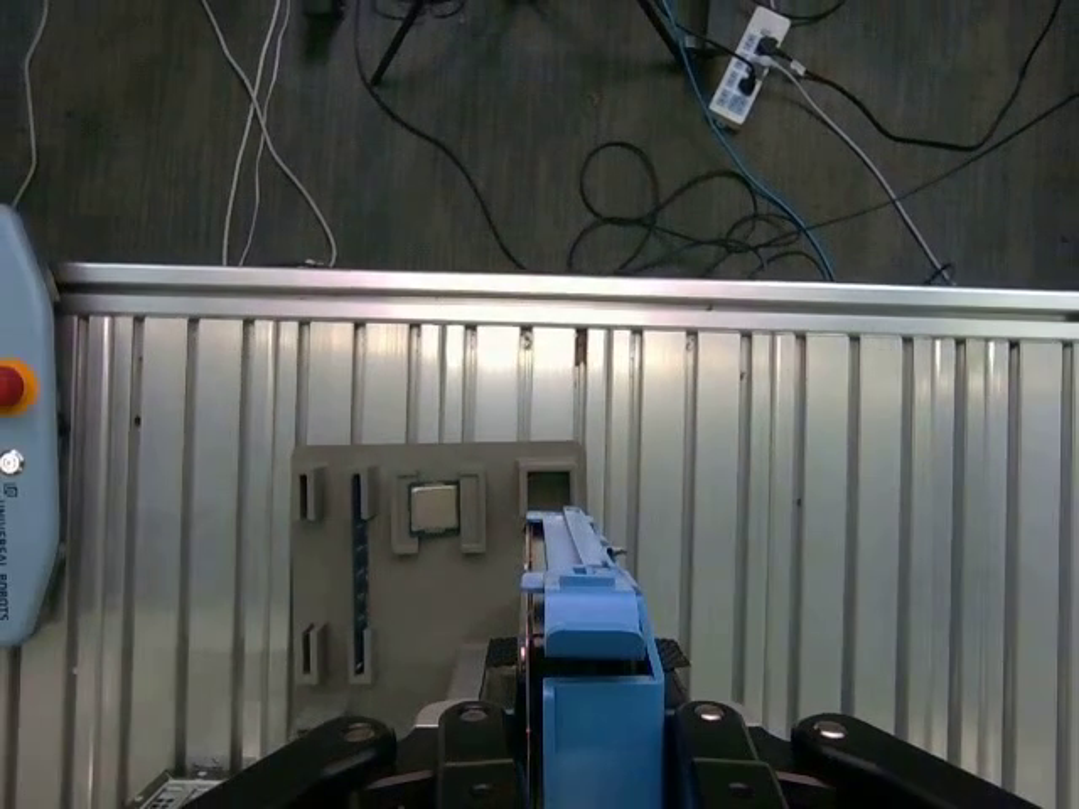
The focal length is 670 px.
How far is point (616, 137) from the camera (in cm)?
133.6
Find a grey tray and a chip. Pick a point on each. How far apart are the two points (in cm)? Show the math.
Grey tray: pixel (440, 609), depth ~ 47.1 cm
Chip: pixel (435, 508), depth ~ 46.4 cm
Difference in the image plane ~ 7.2 cm
Depth difference = 47.1 - 46.4 = 0.7 cm
Straight-line distance = sqrt(difference in the image plane**2 + depth difference**2) = sqrt(7.2**2 + 0.7**2) = 7.2 cm
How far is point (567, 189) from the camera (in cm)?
133.3
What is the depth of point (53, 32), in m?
1.328
